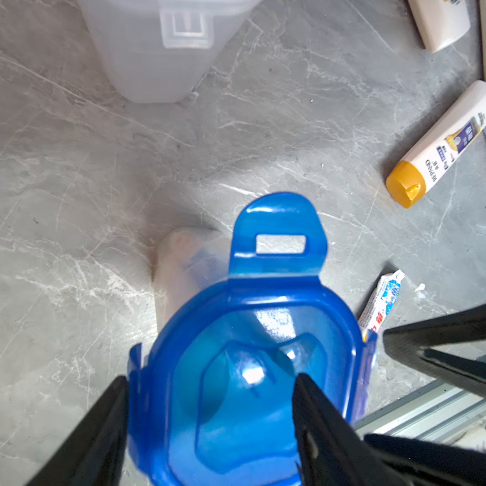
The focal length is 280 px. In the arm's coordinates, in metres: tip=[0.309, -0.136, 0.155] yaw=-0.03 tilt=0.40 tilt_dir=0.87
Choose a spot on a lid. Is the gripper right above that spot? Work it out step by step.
Lid: pixel (254, 314)
Spot straight below the gripper: (213, 389)
Offset right in the image ≈ 0.013 m
Offset up in the image ≈ 0.025 m
Image right, in the arm's axes = (cos(yaw), sin(yaw)) = (cos(-0.03), sin(-0.03)) = (1.000, -0.030)
Image up, in the arm's axes = (-sin(yaw), cos(yaw)) = (0.030, 1.000)
Move = offset right × image right + offset up × image up = 0.013 × (1.000, -0.030) + 0.025 × (0.030, 1.000) = (0.014, 0.025) m
Target = tip + move = (0.309, -0.136) + (0.014, 0.025) = (0.323, -0.111) m
Distance to move = √(0.014² + 0.025²) = 0.029 m
Lined up (within 0.02 m)? 0.029 ≥ 0.02, so no
